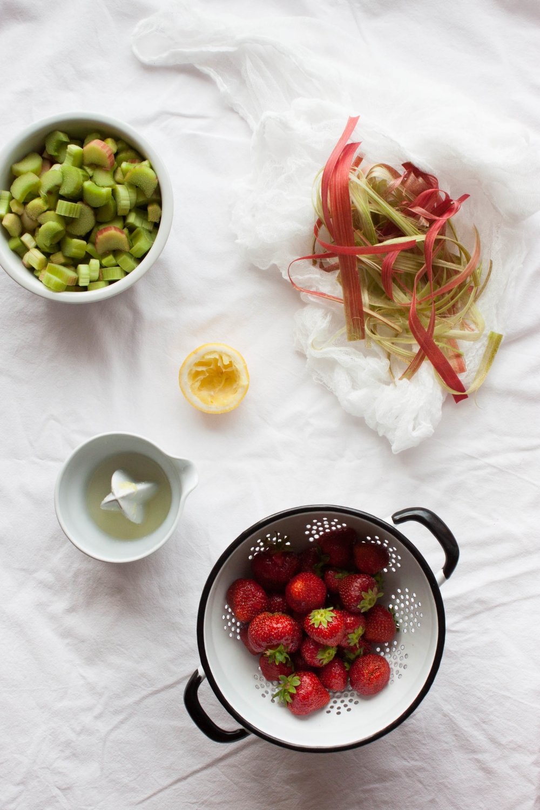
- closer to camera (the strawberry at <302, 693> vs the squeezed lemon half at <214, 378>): strawberry
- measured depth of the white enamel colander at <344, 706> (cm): 62.7
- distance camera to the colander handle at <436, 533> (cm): 59.1
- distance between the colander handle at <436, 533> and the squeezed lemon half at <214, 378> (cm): 24.9
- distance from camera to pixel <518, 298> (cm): 69.7
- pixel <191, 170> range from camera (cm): 70.2
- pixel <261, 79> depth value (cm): 69.2
